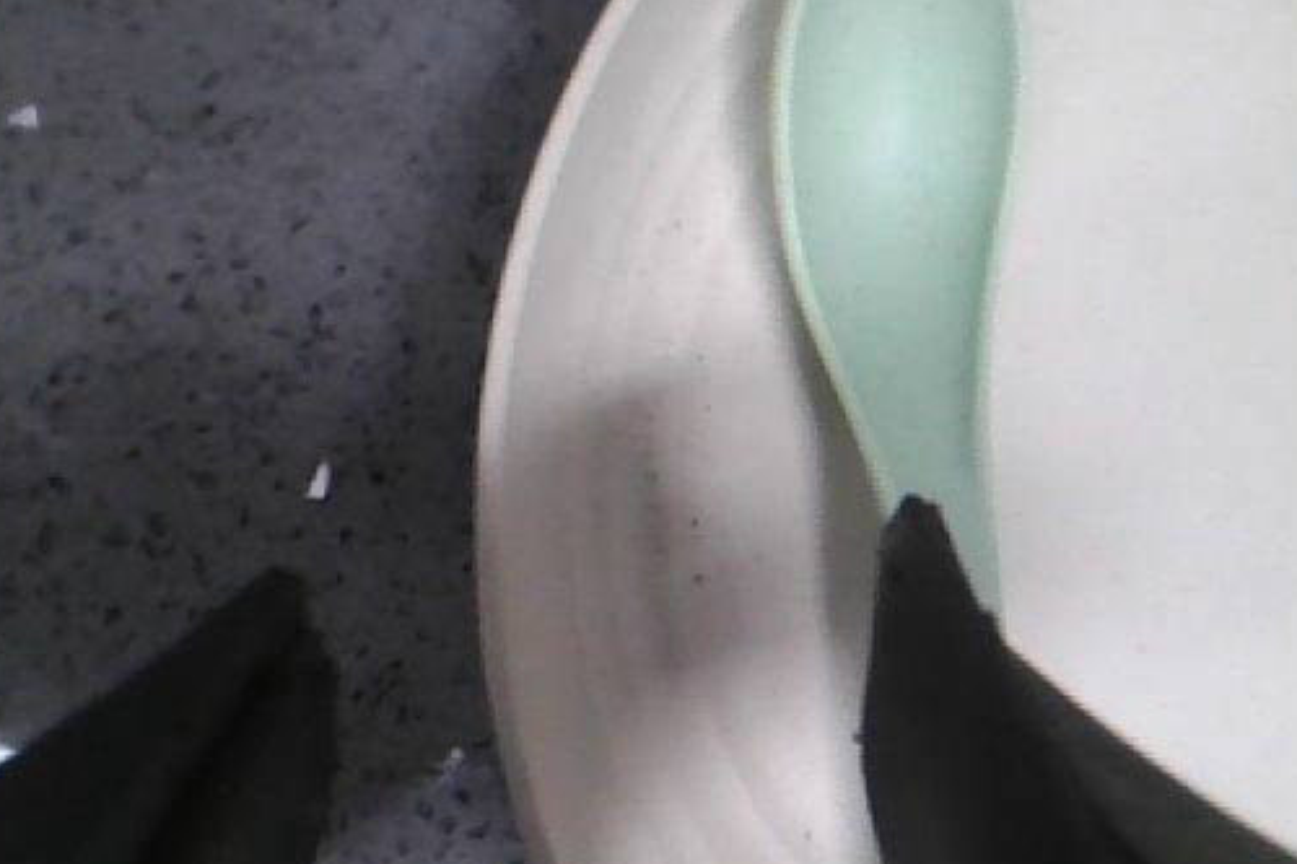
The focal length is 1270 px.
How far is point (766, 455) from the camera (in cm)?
18.0
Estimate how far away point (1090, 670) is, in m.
0.19
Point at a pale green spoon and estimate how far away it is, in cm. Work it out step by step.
Position in the image: (896, 71)
Edges: (784, 238), (989, 247)
Size in pixels = sqrt((989 - 784)**2 + (247 - 238)**2) = 205 px
Real size ~ 2.8 cm
Distance from the camera = focal length * real size / size in pixels = 1270 * 2.8 / 205 = 17.3 cm
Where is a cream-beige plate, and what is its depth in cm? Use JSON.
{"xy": [1194, 393], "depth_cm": 20.0}
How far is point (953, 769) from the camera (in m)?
0.10
